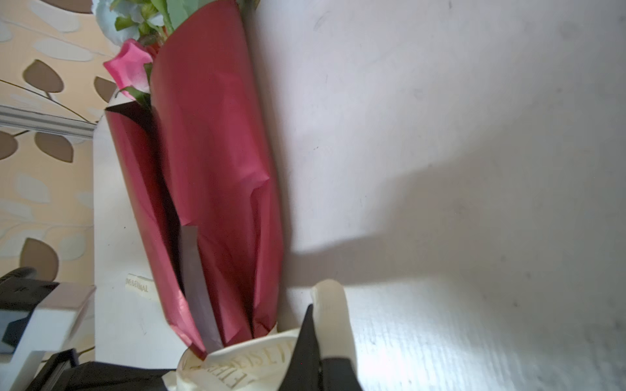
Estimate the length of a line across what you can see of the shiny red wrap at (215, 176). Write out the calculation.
Actual span ≈ 10.2 cm
Edge pixels: (130, 196), (273, 164)
Apparent span = √((273 − 130)² + (196 − 164)²) = 147 px
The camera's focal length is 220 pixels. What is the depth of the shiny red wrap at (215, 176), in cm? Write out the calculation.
Distance from the camera = focal length × actual span / apparent span = 220 × 10.2 / 147 = 15.3 cm
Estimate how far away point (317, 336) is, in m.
0.07
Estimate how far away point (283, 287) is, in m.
0.16
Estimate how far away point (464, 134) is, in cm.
9.8
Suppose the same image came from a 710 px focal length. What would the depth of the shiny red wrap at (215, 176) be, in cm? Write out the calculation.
Distance from the camera = focal length × actual span / apparent span = 710 × 10.2 / 147 = 49.3 cm
